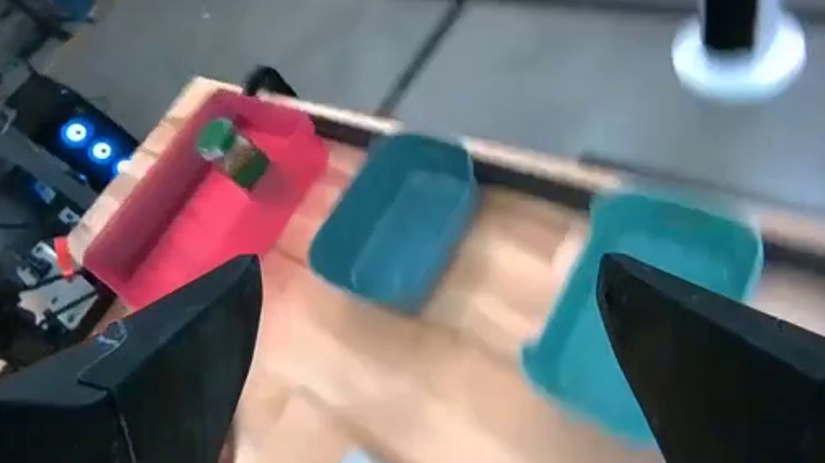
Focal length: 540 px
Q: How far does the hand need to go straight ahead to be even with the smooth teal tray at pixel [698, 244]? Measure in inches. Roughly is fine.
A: 9 inches
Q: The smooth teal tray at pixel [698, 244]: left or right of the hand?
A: right
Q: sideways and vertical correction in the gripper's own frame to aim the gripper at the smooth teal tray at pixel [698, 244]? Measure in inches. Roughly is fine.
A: 8 inches to the right; 4 inches down
